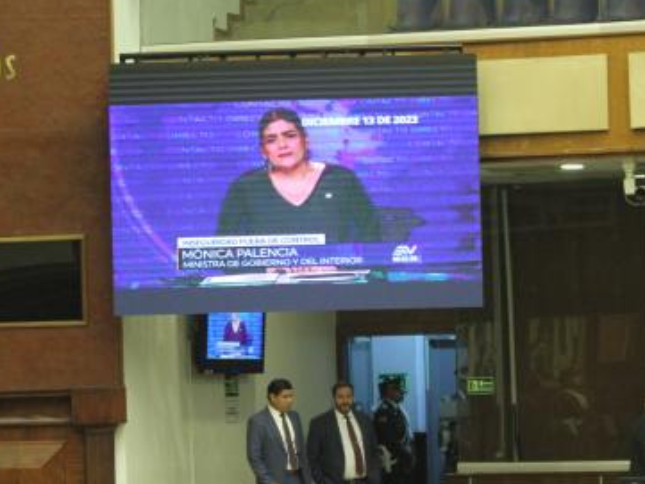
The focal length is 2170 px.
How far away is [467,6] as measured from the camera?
17.5 meters

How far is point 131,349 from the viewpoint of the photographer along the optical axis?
16841mm

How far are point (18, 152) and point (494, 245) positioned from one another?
19.5 ft

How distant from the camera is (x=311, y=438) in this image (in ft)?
59.8

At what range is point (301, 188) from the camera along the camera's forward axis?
16424mm

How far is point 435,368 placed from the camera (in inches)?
996

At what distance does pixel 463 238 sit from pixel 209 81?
2271 mm

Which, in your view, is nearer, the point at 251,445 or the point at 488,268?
the point at 251,445

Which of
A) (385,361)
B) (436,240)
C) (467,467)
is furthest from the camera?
(385,361)

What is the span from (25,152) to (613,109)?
4.60m

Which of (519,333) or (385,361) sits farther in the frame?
(385,361)

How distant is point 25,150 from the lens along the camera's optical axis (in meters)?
16.8

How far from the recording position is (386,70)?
54.3 ft

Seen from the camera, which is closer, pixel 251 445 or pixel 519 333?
pixel 251 445

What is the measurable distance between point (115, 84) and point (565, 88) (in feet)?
11.6

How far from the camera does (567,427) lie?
20774 millimetres

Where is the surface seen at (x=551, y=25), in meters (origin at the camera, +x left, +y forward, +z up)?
(-1.80, 17.12, 1.70)

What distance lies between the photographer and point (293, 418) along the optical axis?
17.9 m

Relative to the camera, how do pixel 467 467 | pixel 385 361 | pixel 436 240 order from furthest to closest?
1. pixel 385 361
2. pixel 467 467
3. pixel 436 240

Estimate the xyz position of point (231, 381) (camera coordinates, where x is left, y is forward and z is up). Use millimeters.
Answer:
(821, 19543, -1255)

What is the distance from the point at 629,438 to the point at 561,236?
2147mm

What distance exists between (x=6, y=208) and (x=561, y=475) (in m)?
6.65

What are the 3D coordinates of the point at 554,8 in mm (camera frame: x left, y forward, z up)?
(-1846, 17256, 1861)
